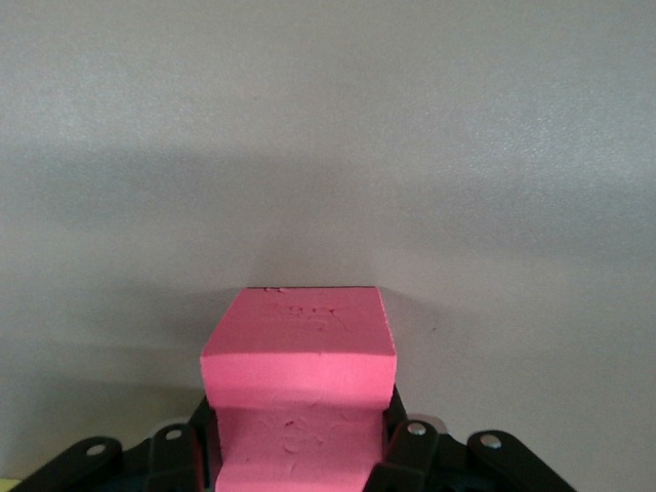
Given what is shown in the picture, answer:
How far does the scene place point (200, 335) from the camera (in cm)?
18.6

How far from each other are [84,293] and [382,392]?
0.481 feet

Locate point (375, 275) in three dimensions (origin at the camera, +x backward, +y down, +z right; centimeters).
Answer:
(-17.7, 1.2, 2.0)

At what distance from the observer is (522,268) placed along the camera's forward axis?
0.568ft

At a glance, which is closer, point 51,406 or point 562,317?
point 562,317

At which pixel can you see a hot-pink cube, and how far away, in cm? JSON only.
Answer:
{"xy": [298, 380], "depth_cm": 12.3}

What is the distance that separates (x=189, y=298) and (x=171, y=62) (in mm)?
102

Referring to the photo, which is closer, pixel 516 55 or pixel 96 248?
pixel 516 55

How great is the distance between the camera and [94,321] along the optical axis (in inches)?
7.37

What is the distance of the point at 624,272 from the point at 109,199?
22.9cm

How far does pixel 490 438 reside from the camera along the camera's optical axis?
0.346 feet

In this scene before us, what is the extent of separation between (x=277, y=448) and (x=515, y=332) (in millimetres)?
117

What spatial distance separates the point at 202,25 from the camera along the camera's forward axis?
0.158 m

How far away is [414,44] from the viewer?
0.156m

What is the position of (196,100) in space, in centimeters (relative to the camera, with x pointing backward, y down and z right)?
(-16.4, -6.1, -5.6)

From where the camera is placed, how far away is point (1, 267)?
184mm

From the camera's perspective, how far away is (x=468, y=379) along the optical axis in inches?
7.30
